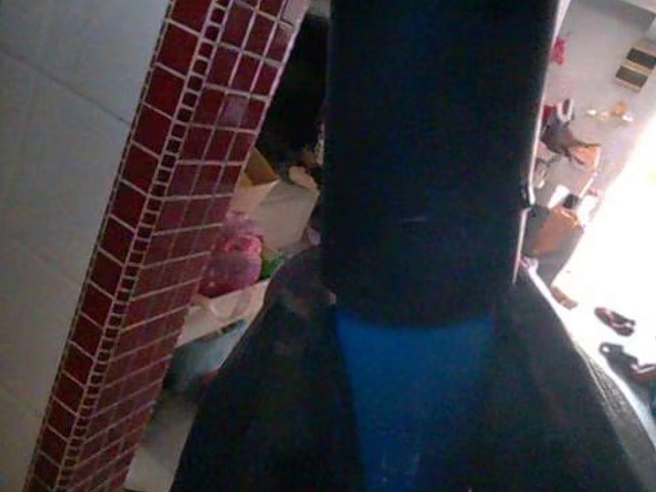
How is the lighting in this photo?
Dim in front, overexposed at right
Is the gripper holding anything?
I can't see it clearly gripping anything, as the dark parts in the middle of the view are too shadowed to tell.
Is the camera more than 3cm away from the spot at x=416, y=440?
yes
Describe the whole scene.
A large dark shape with a blue section fills the middle of the view, next to a tilted column edged with red tiles and a pale tiled surface. Behind it are cluttered items, including a pink bag. On the right is a brightly lit floor with footwear and other scattered things.
